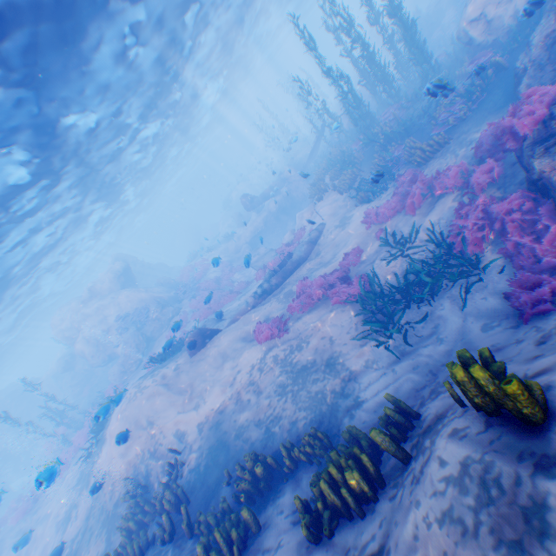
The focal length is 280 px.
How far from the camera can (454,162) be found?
9.98 m

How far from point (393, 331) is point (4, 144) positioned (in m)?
15.2

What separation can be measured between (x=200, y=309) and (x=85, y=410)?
15.1 meters

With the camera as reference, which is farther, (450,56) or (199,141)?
(199,141)

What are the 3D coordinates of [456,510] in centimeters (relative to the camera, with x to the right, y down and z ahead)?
(159, 207, 248)

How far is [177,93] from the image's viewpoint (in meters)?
22.3

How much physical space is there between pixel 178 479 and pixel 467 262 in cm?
1103

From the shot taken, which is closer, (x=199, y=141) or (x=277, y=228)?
(x=277, y=228)

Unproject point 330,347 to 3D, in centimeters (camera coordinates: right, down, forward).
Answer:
(175, 232, 924)

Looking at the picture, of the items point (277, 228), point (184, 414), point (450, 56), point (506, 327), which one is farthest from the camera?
point (277, 228)

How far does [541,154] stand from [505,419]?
617cm

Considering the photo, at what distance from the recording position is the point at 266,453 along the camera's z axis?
7734 millimetres

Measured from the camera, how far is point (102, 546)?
31.8ft

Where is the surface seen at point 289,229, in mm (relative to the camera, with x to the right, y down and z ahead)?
(881, -3623, 20891)

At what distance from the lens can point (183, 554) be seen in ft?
19.9

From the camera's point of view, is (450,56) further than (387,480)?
Yes

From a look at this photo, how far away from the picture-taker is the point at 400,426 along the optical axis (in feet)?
16.6

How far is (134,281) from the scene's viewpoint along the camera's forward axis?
1209 inches

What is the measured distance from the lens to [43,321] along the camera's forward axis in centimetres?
4666

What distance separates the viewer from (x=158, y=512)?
8.05 meters

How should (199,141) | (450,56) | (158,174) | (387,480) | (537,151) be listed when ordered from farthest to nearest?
(199,141) > (158,174) > (450,56) > (537,151) > (387,480)

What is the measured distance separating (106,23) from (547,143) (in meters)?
14.6

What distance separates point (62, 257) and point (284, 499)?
32086mm
